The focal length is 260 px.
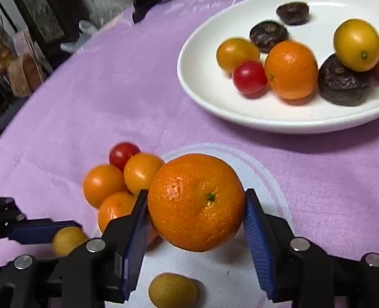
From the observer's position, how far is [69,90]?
41.1cm

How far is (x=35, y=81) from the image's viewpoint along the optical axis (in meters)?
1.637

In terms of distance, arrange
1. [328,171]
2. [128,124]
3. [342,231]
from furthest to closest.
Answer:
[128,124]
[328,171]
[342,231]

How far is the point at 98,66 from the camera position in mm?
423

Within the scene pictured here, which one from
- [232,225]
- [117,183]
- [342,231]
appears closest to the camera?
[232,225]

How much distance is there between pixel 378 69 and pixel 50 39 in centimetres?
194.6

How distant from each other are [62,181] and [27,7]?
1840 millimetres

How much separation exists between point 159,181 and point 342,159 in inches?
4.96

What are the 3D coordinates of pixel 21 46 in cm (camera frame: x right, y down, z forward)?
(-134.6, -81.2, 158.6)

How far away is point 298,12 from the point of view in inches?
9.98

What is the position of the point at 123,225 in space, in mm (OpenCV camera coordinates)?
(-25, 28, 94)

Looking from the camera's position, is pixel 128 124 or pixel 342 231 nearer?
pixel 342 231

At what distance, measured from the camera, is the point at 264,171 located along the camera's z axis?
6.95 inches

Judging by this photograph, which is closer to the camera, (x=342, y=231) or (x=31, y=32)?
(x=342, y=231)

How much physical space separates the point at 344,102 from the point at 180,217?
15.1cm

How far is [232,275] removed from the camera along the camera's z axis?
0.468ft

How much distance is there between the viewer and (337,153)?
0.524ft

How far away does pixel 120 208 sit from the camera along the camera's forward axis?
161 millimetres

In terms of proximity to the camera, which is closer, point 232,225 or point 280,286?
point 280,286

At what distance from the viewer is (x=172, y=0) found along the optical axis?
52.7cm

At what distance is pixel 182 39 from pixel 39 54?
6.100 ft

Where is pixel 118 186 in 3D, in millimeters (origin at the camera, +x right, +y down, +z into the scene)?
(-55, 26, 196)
